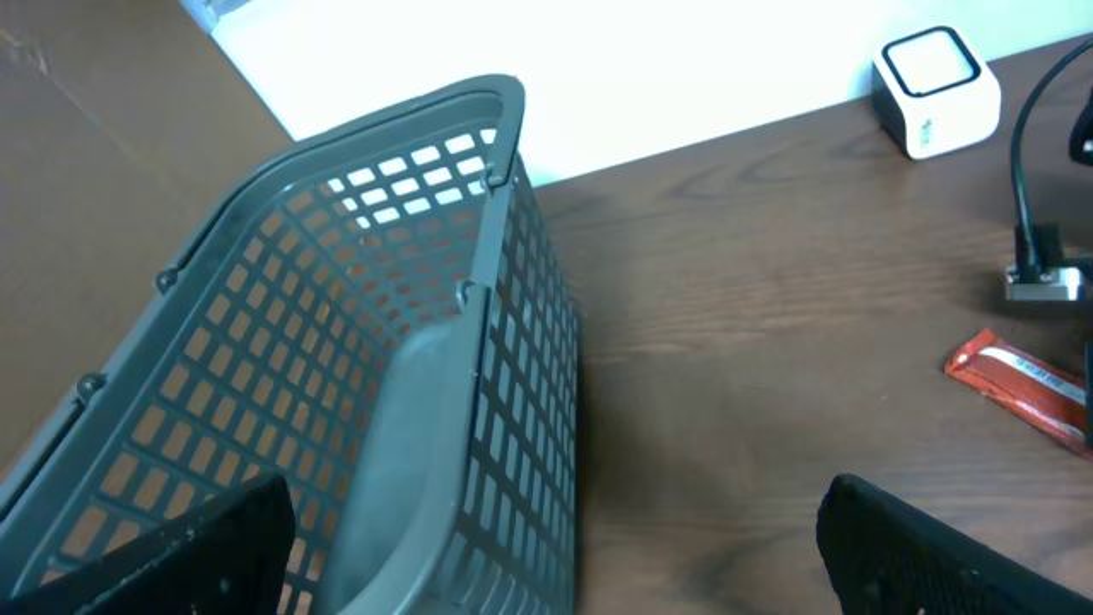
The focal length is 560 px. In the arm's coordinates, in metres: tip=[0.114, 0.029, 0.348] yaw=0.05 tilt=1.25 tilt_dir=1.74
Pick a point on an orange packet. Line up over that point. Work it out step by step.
Orange packet: pixel (1034, 390)
Where the gripper would land: below the picture
Offset right in the picture ~ 0.242 m
Offset up in the picture ~ 0.185 m
Picture right, in the arm's axes = (cos(yaw), sin(yaw)) = (cos(0.05), sin(0.05)) = (0.999, 0.050)
Picture up, in the arm's axes = (-sin(yaw), cos(yaw)) = (-0.050, 0.999)
Move = offset right * picture right + offset up * picture up = 0.242 * (0.999, 0.050) + 0.185 * (-0.050, 0.999) = (0.233, 0.197) m
Target = tip + move = (0.114, 0.029) + (0.233, 0.197) = (0.347, 0.226) m
Length of the move = sqrt(0.233**2 + 0.197**2) = 0.305 m
Already lined up (within 0.02 m)? 0.305 >= 0.02, so no
